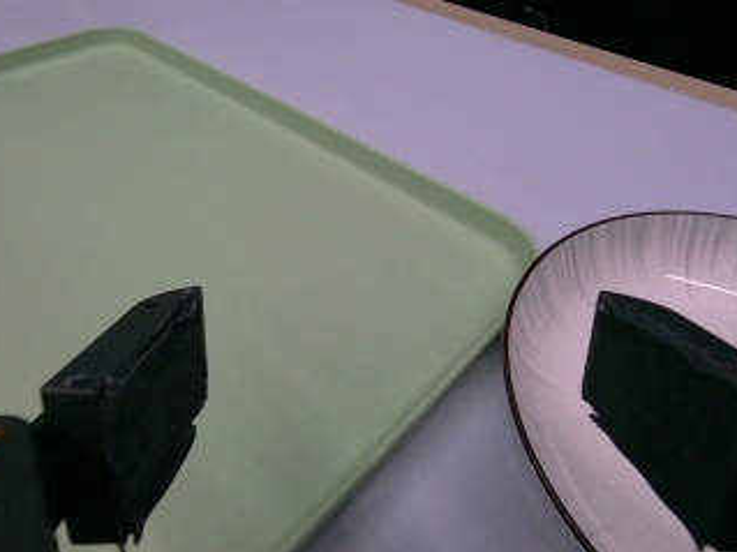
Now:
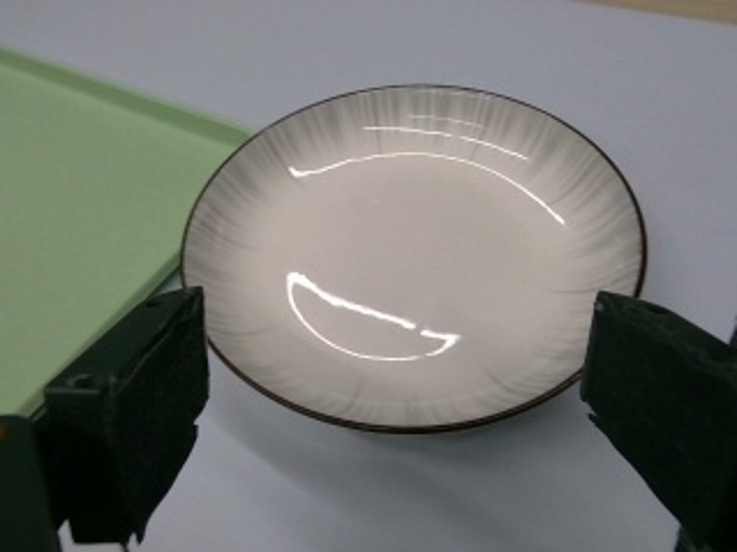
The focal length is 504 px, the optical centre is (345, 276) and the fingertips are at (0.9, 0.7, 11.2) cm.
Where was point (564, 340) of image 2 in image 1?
out of view
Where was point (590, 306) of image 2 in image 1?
out of view
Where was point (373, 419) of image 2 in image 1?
out of view
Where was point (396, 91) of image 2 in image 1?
[726, 221]
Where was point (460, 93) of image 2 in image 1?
out of view
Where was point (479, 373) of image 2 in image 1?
out of view
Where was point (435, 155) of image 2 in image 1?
out of view
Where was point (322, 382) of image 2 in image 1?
out of view
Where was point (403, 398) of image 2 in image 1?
out of view
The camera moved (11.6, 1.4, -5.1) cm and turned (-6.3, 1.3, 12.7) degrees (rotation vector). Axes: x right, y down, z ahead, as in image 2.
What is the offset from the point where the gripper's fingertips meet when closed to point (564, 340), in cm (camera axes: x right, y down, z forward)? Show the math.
In image 1: out of view, so can't triangulate
Depth: about 19.0 cm
Right of the camera = (x - centre x) * depth / focal length = (564 - 345) * 19.0 / 504 = 8.3 cm
Down from the camera = (y - centre y) * depth / focal length = (340 - 276) * 19.0 / 504 = 2.4 cm
Offset = (right, down, depth) - fingertips = (8.3, 2.4, 19.0) - (0.9, 0.7, 11.2) = (7.4, 1.7, 7.8) cm
If I closed now, would that point be between the fingertips? no
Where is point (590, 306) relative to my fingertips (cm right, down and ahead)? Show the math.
In image 1: out of view, so can't triangulate
Depth: about 19.6 cm
Right of the camera = (x - centre x) * depth / focal length = (590 - 345) * 19.6 / 504 = 9.5 cm
Down from the camera = (y - centre y) * depth / focal length = (306 - 276) * 19.6 / 504 = 1.2 cm
Offset = (right, down, depth) - fingertips = (9.5, 1.2, 19.6) - (0.9, 0.7, 11.2) = (8.6, 0.5, 8.4) cm
If I closed now, would that point be between the fingertips? no
